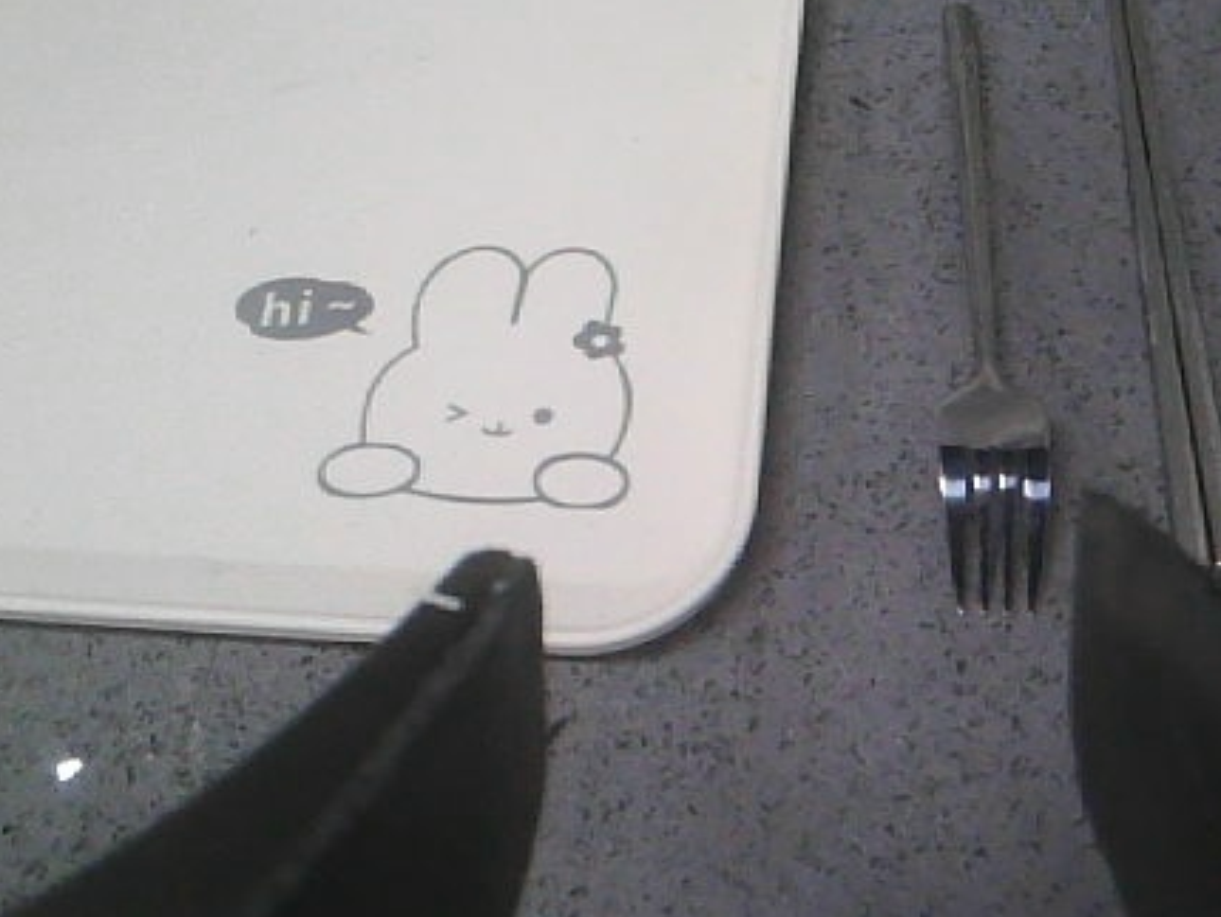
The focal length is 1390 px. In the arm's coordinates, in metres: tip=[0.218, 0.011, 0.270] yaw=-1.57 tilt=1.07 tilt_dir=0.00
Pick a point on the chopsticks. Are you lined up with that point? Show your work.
Chopsticks: at (1174, 279)
Going straight down, the gripper lands: below the image
Offset right in the image ≈ 0.085 m
Offset up in the image ≈ 0.163 m
Image right, in the arm's axes = (cos(yaw), sin(yaw)) = (cos(-1.57), sin(-1.57)) = (0.001, -1.000)
Image up, in the arm's axes = (-sin(yaw), cos(yaw)) = (1.000, 0.001)
Move = offset right × image right + offset up × image up = 0.085 × (0.001, -1.000) + 0.163 × (1.000, 0.001) = (0.163, -0.085) m
Goal = tip + move = (0.218, 0.011) + (0.163, -0.085) = (0.381, -0.074) m
Length of the move = √(0.163² + (-0.085)²) = 0.184 m
Lined up (within 0.02 m)? 0.184 ≥ 0.02, so no
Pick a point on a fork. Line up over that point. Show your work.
Fork: at (983, 322)
Going straight down, the gripper lands: below the image
Offset right in the image ≈ 0.039 m
Offset up in the image ≈ 0.149 m
Image right, in the arm's axes = (cos(yaw), sin(yaw)) = (cos(-1.57), sin(-1.57)) = (0.001, -1.000)
Image up, in the arm's axes = (-sin(yaw), cos(yaw)) = (1.000, 0.001)
Move = offset right × image right + offset up × image up = 0.039 × (0.001, -1.000) + 0.149 × (1.000, 0.001) = (0.149, -0.039) m
Goal = tip + move = (0.218, 0.011) + (0.149, -0.039) = (0.367, -0.028) m
Length of the move = √(0.149² + (-0.039)²) = 0.154 m
Already lined up (within 0.02 m)? 0.154 ≥ 0.02, so no
